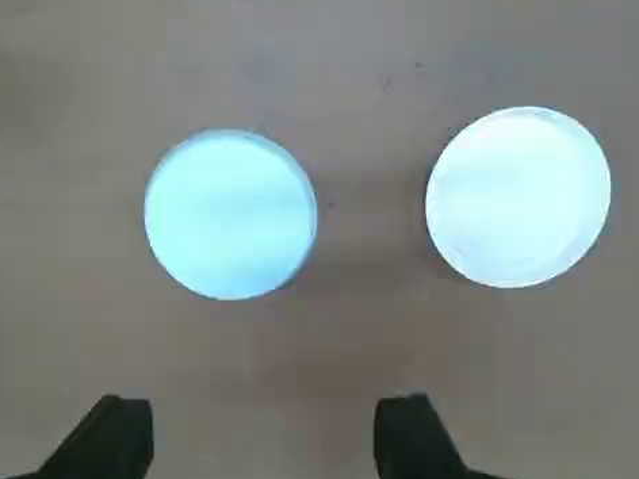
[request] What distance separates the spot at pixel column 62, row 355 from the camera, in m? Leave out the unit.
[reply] 0.588
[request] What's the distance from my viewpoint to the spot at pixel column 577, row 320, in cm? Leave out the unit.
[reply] 58.5
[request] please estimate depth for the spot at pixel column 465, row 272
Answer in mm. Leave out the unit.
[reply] 548
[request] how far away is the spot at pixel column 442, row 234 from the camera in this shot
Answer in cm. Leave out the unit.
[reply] 54.3
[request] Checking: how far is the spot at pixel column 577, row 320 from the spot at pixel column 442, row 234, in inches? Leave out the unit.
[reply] 7.4
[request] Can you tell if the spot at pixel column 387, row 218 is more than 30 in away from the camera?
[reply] nope
